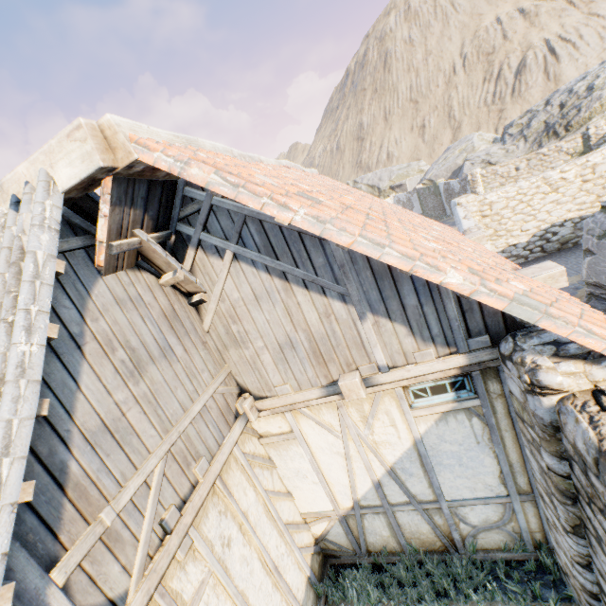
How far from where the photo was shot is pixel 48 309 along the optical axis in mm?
1868

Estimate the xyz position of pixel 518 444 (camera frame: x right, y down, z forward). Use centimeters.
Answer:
(235, 155, 331)

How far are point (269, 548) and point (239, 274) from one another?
331cm

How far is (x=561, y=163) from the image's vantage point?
17.8 m

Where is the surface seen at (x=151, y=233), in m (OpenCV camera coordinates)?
(-1.47, -0.68, 2.95)

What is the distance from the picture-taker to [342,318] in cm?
312

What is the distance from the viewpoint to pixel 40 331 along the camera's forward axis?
179cm

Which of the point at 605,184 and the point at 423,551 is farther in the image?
the point at 605,184

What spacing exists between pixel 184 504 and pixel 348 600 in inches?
129

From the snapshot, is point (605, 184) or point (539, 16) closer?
point (605, 184)

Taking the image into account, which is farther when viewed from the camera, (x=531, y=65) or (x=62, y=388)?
(x=531, y=65)

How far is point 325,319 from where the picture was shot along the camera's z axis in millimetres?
3176

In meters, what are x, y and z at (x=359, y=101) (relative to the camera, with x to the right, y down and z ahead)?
(14.20, -50.72, 76.38)

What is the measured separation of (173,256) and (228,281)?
679 millimetres

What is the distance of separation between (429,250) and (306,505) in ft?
13.3

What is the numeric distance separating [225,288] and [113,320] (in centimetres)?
113

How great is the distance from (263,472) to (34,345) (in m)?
3.20

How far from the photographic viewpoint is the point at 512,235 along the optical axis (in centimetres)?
1162

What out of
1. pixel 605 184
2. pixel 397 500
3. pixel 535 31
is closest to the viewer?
pixel 397 500

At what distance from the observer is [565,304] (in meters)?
2.57

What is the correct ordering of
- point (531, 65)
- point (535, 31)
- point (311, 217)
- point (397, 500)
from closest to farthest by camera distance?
point (311, 217), point (397, 500), point (531, 65), point (535, 31)

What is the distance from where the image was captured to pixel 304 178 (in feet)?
15.8

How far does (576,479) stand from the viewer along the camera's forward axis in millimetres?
2305
